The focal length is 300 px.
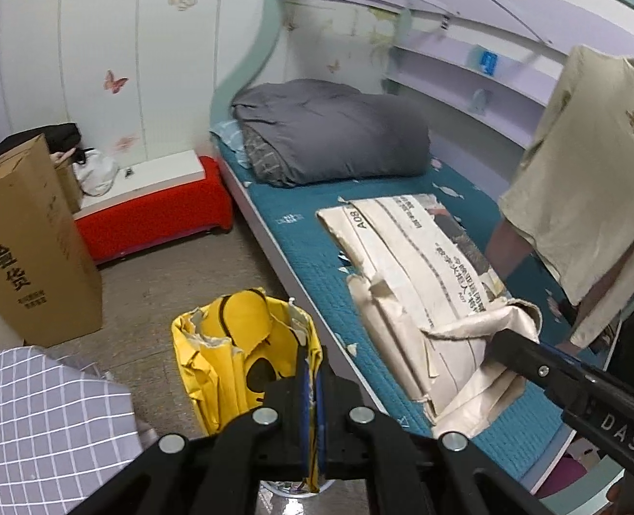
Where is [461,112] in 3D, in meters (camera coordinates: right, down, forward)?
(0.809, -0.828, 1.390)

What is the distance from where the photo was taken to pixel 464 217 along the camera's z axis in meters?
1.20

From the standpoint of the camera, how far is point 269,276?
54.36 inches

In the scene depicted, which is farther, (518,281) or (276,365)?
(518,281)

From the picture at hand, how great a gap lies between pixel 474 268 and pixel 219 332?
0.476 feet

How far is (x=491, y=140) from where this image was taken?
50.64 inches

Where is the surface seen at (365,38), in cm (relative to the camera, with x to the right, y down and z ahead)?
(30.0, -134.6, 144.1)

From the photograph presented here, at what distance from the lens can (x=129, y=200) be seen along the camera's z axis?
3.793ft

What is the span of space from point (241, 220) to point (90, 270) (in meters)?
0.87

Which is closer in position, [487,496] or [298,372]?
[487,496]

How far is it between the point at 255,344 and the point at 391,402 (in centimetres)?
58.9

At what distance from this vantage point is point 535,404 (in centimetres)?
58.0

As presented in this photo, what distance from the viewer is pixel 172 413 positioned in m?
0.86

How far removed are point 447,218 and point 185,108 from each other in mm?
1549

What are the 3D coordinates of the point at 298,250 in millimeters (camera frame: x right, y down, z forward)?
(-58, -20, 920)

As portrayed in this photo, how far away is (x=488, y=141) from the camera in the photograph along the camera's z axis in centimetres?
130.4

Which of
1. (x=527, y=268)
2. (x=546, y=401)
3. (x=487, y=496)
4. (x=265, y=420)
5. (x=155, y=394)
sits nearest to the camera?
(x=487, y=496)

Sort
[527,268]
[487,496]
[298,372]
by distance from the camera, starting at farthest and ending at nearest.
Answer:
[527,268] > [298,372] > [487,496]

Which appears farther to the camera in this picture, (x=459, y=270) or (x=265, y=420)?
(x=459, y=270)

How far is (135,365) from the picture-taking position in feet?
3.16

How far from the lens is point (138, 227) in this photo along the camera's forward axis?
1.23 m

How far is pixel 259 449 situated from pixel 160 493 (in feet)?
0.10

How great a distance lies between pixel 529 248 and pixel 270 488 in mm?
923
